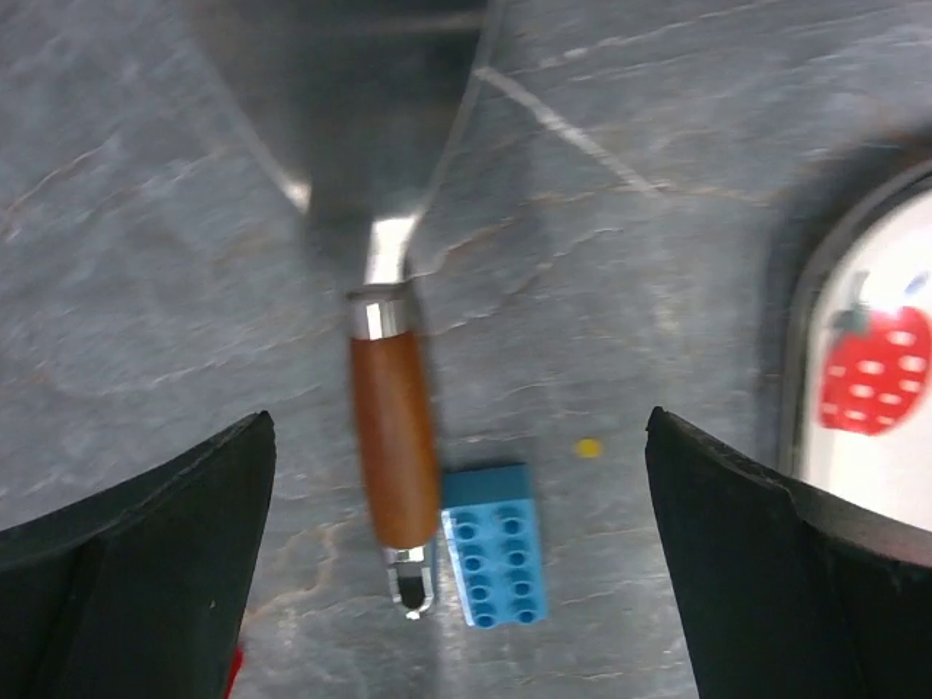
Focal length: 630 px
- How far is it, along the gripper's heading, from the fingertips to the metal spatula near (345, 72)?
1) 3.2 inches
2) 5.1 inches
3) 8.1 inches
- 1) 3.2 inches
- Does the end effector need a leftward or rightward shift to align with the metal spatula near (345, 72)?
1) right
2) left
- 2) left
